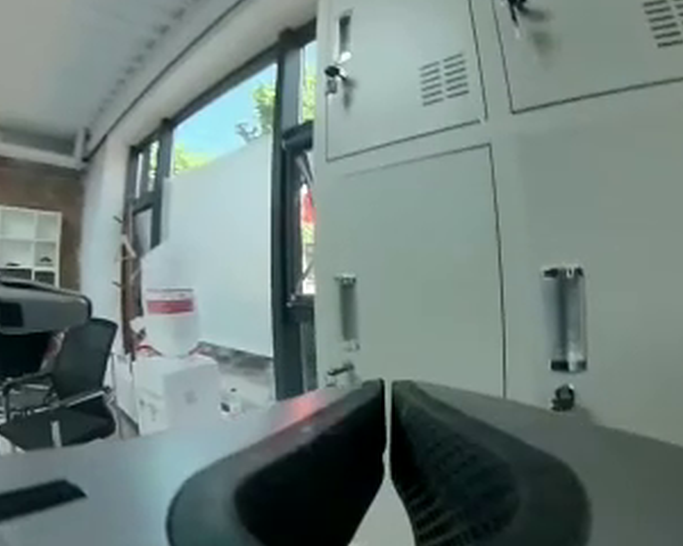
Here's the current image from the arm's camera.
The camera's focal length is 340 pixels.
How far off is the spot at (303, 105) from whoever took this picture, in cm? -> around 172.1 centimeters
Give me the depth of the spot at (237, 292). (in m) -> around 2.095 meters
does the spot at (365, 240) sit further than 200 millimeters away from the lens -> yes
